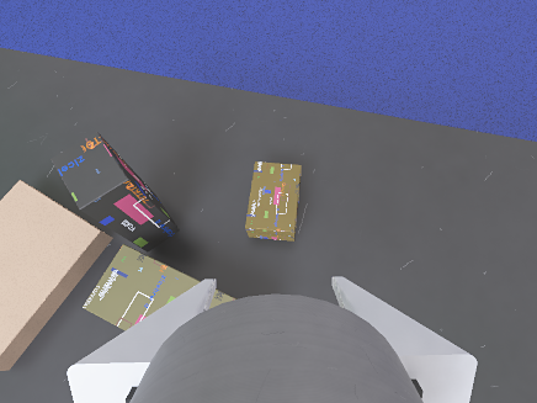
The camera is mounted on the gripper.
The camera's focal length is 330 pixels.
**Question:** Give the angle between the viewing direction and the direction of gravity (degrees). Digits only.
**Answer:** 24

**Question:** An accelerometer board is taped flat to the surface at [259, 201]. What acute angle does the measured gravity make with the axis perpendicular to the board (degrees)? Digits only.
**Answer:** 0

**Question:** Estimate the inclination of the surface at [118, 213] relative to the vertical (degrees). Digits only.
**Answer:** 0

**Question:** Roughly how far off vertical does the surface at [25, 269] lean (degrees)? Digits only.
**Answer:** 90

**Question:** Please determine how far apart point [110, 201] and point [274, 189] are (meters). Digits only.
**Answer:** 0.176

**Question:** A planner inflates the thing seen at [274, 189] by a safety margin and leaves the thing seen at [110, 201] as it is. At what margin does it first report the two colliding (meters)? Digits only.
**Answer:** 0.089

